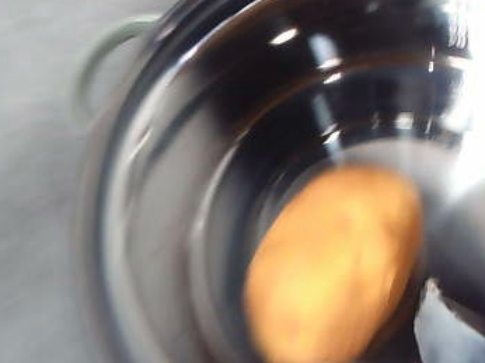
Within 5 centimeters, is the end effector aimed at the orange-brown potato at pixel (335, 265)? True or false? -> false
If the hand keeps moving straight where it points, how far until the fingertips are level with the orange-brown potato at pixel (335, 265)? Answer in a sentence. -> The gripper's remaining advance to be level with the orange-brown potato at pixel (335, 265) is 10.4 centimeters.
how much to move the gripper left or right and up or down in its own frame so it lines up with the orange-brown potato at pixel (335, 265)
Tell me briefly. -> You'd move 5.4 centimeters to the right and 4.8 centimeters down.
